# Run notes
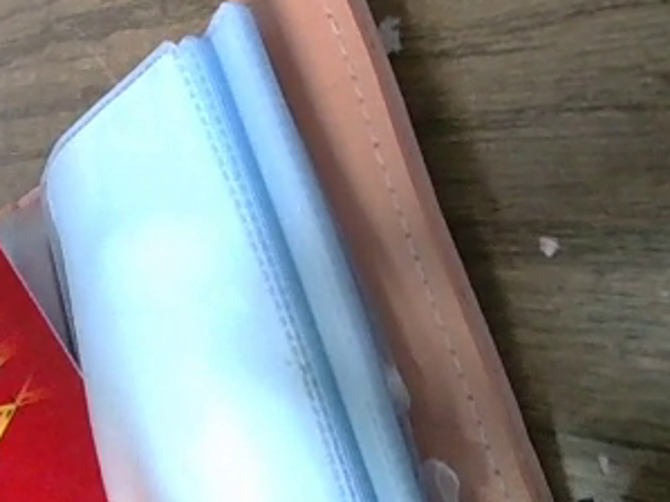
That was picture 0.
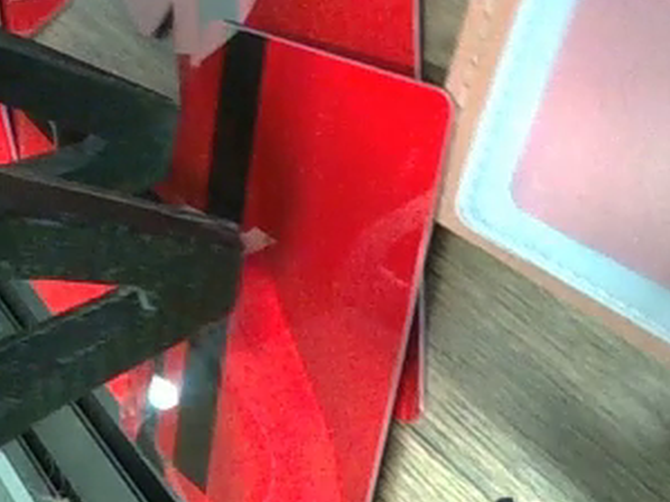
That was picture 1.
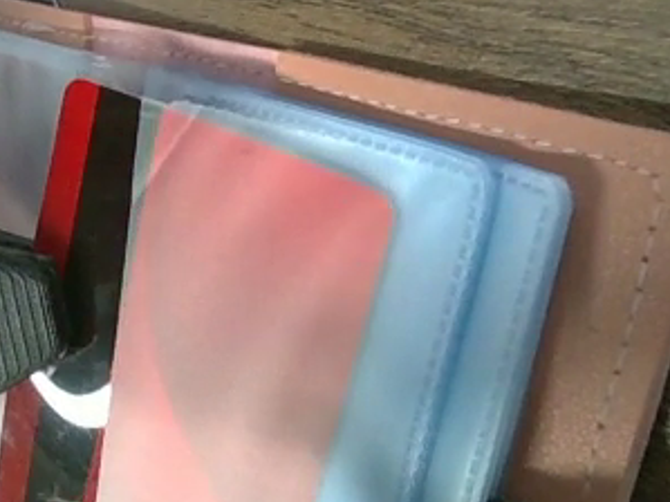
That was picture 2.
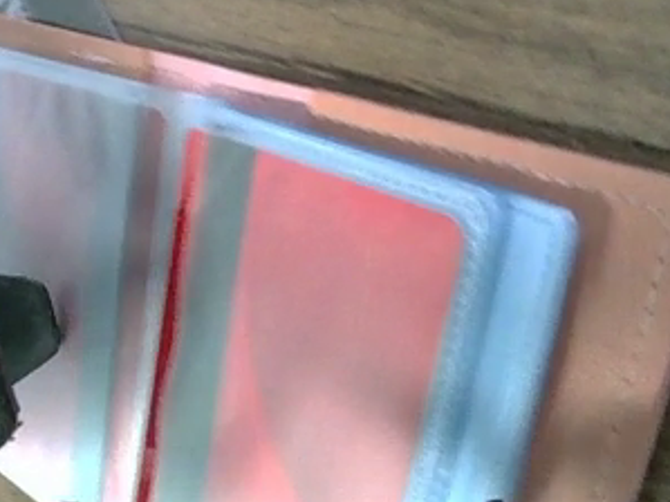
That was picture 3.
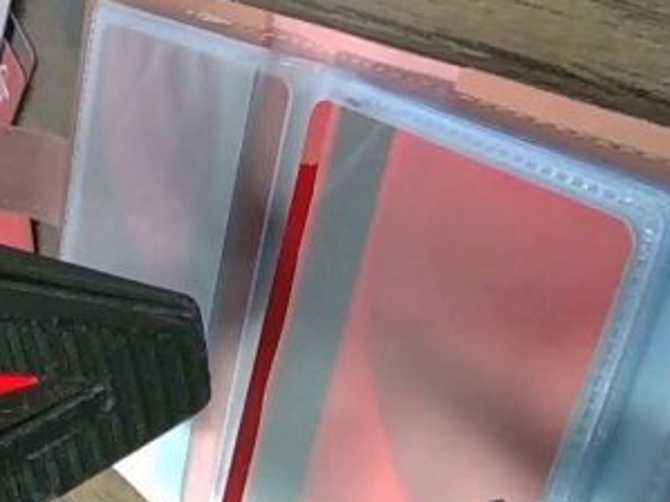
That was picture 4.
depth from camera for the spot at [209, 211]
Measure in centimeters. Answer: 15.4
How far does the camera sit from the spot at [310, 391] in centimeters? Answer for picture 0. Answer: 11.1
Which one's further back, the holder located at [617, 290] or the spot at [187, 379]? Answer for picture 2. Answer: spot at [187, 379]
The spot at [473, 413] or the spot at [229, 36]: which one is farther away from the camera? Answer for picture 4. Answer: spot at [229, 36]
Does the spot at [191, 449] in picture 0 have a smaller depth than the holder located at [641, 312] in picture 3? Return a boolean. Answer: false
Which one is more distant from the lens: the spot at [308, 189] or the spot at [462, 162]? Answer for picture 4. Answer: spot at [308, 189]
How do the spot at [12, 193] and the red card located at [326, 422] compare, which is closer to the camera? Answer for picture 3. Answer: red card located at [326, 422]
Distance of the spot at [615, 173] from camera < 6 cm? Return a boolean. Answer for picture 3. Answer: false
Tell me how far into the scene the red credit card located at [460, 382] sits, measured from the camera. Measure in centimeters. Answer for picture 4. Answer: 11.4
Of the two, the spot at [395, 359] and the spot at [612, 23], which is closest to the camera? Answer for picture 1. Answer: spot at [612, 23]
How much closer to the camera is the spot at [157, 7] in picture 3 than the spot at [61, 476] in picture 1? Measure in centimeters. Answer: 5.8
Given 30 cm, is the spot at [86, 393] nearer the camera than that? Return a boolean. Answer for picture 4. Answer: true
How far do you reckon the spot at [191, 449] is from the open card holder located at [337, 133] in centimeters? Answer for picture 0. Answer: 5.1
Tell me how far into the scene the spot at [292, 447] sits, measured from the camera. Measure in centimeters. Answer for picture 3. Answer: 12.8
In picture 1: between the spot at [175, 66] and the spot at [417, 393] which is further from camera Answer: spot at [175, 66]
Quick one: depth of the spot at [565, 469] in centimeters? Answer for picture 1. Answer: 11.2
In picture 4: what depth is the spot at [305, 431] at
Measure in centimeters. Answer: 13.6
